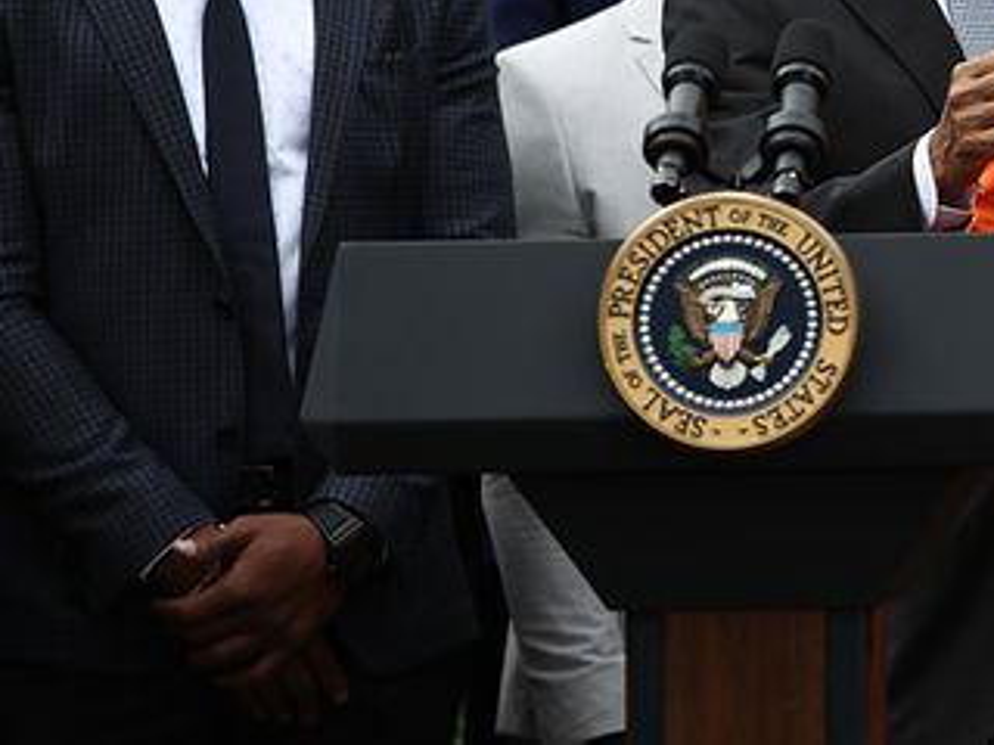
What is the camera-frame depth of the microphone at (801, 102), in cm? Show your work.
Edges: (811, 22), (783, 201)
Actual size across the line of sight ≈ 21.2 cm
Apparent size = √((811 − 783)² + (201 − 22)²) = 181 px
Focal length ≈ 8310 px
Depth = focal length × actual size / apparent size = 8310 × 21.2 / 181 = 973.3 cm
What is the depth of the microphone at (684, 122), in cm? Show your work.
Edges: (685, 57), (672, 203)
Actual size across the line of sight ≈ 16.9 cm
Apparent size = √((685 − 672)² + (203 − 57)²) = 147 px
Depth = focal length × actual size / apparent size = 8310 × 16.9 / 147 = 955.4 cm
